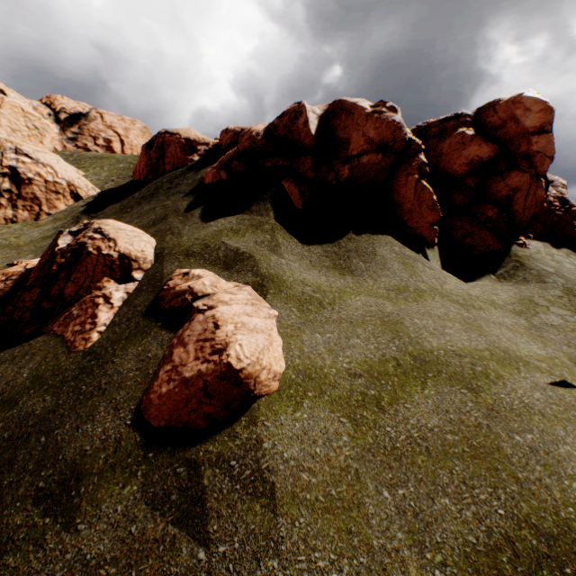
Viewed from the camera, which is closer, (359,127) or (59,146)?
(359,127)

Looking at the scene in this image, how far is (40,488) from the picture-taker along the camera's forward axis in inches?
201

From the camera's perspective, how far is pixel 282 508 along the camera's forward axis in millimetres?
4367

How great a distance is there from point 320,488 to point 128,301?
23.6ft

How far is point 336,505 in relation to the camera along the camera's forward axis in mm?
4621

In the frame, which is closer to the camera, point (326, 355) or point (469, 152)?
point (326, 355)

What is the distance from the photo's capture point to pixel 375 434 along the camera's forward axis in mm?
5531

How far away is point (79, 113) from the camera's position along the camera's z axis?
4644 centimetres

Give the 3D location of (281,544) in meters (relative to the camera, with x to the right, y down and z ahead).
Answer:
(-0.10, 3.67, 4.12)

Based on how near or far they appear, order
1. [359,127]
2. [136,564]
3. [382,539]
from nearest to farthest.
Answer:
[136,564], [382,539], [359,127]

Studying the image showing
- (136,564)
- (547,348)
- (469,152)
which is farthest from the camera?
(469,152)

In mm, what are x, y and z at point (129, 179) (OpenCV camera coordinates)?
(-13936, -9514, 25266)

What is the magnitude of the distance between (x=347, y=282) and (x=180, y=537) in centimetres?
775

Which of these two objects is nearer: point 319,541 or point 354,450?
point 319,541

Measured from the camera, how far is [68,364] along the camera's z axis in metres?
7.35

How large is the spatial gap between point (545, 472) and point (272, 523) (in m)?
5.05

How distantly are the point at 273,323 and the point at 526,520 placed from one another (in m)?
5.76

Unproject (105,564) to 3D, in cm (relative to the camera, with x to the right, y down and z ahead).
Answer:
(-258, 391, 407)

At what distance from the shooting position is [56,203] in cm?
1991

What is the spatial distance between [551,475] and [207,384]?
6494 millimetres

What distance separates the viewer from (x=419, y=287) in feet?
34.0

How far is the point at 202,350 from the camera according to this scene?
5957mm

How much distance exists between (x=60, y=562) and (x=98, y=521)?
1.92 feet
